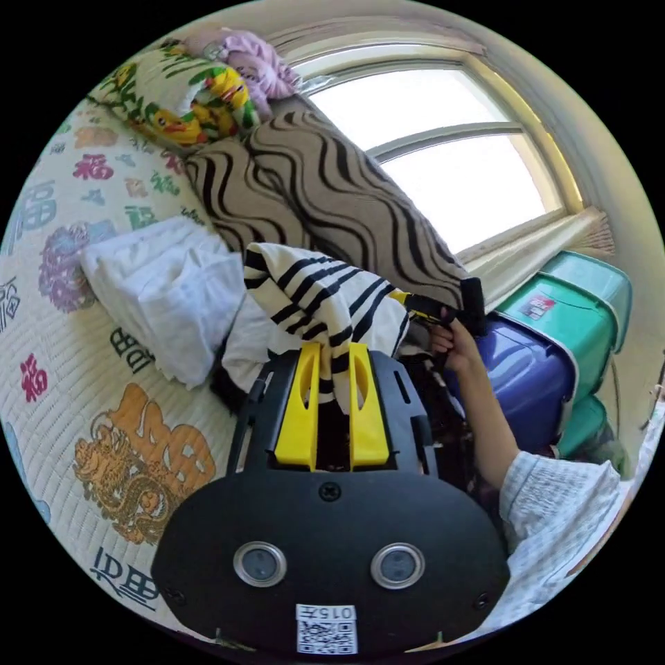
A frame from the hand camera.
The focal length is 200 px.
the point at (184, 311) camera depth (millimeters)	218
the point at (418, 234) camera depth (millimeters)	578
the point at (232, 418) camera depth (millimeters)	344
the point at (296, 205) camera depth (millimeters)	571
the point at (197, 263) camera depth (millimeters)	247
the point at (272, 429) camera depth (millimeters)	69
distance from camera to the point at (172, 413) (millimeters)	238
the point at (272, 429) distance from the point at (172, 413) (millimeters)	307
